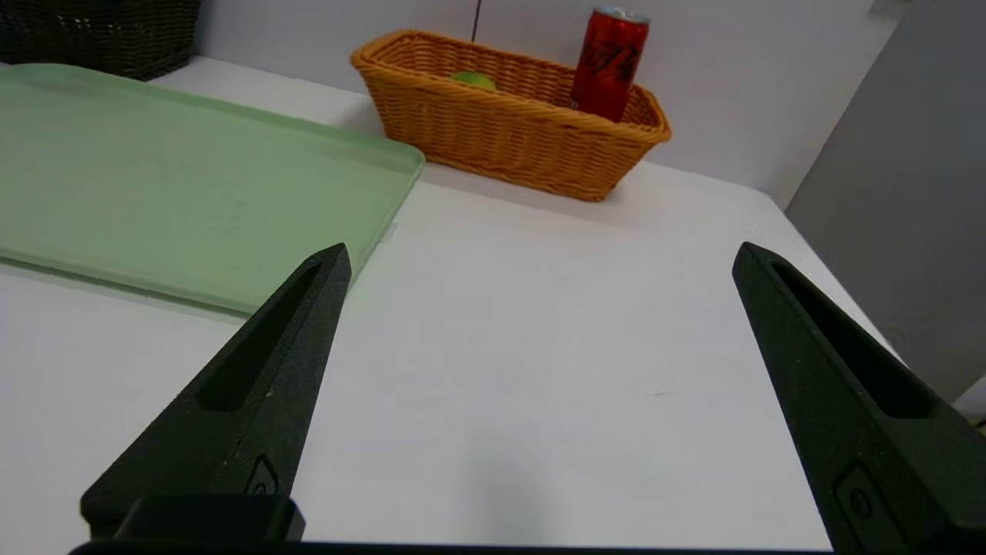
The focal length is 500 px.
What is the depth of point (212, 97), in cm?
51.2
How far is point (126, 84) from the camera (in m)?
0.47
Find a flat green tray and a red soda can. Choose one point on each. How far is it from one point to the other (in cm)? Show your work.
Flat green tray: pixel (153, 193), depth ≈ 35.0 cm
Red soda can: pixel (609, 63), depth ≈ 45.7 cm
Difference in the image plane ≈ 37.3 cm
Depth difference = 45.7 - 35.0 = 10.7 cm
Total distance = sqrt(difference in the image plane^2 + depth difference^2) = sqrt(37.3^2 + 10.7^2) = 38.8 cm
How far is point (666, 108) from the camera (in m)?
0.59
